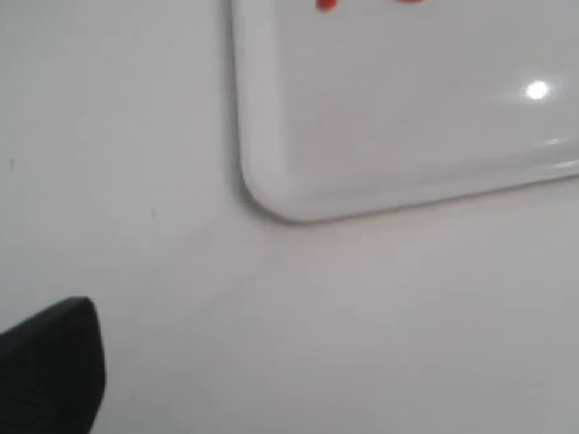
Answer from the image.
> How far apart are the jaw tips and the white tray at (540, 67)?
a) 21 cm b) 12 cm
a)
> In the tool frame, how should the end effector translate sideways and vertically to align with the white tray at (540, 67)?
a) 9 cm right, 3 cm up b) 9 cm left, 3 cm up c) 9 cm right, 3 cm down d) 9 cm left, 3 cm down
a)
